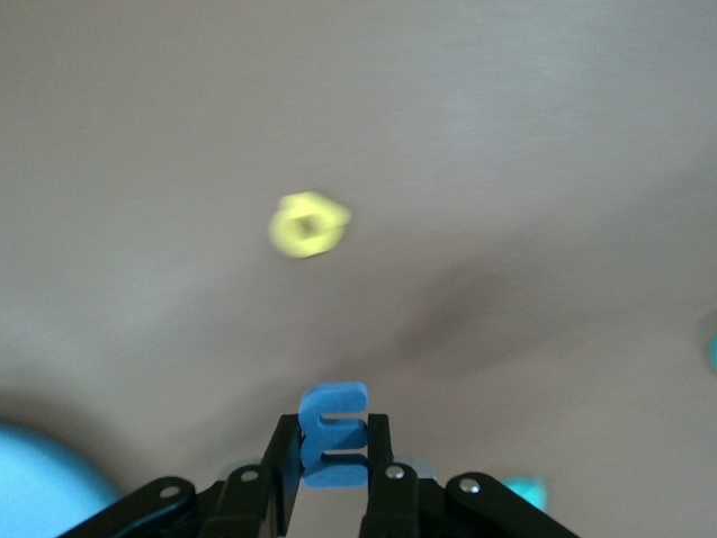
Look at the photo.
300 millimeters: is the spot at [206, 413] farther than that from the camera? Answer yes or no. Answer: no
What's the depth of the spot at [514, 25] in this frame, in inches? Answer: Looks like 6.8 inches.
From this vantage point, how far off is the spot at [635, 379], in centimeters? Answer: Around 19.5 centimeters.
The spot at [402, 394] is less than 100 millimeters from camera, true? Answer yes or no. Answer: no
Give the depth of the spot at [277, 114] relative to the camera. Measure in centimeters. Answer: Somewhere near 19.2 centimeters.
